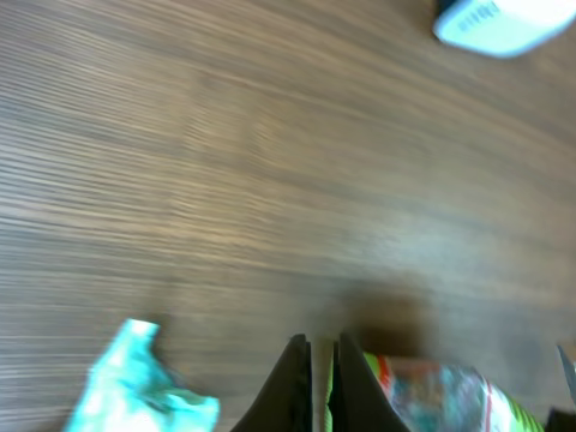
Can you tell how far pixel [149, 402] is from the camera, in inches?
Around 7.3 inches.
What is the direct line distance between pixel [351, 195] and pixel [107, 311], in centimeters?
The distance is about 15.7 centimeters.
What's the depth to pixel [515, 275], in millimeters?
The depth is 319 millimeters.
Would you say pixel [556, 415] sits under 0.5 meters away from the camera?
Yes.
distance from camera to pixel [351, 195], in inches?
It's roughly 10.2 inches from the lens.
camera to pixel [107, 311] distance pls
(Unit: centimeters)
Estimated at 20.9 centimeters.
